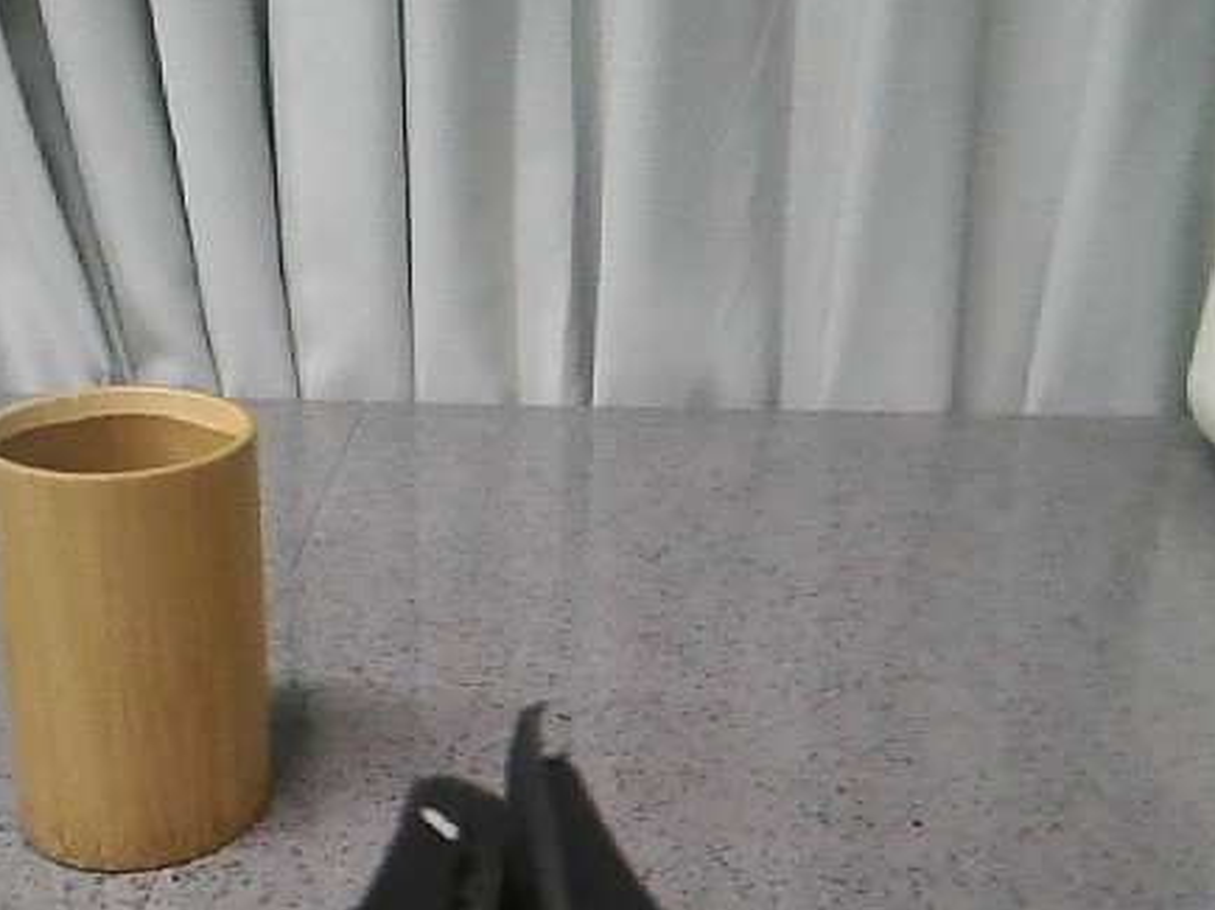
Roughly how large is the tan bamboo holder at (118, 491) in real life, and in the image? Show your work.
Actual size ≈ 15.1 cm
Opposite edges: (107, 387), (167, 862)
Size in the image = sqrt((167 - 107)^2 + (862 - 387)^2) = 479 px
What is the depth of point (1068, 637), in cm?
56.7
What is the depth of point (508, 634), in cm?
56.7
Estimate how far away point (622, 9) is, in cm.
75.1
